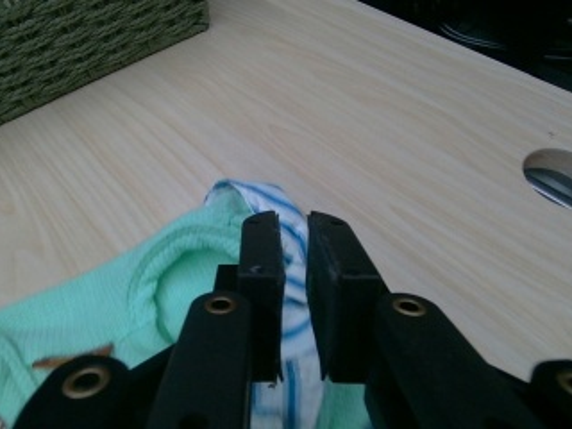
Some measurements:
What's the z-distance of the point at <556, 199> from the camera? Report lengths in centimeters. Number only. 25
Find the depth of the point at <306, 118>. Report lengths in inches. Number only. 11
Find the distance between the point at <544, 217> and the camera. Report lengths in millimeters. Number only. 232
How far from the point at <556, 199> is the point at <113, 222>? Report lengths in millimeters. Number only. 263
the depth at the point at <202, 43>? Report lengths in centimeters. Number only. 33
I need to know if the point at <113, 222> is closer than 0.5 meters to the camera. yep
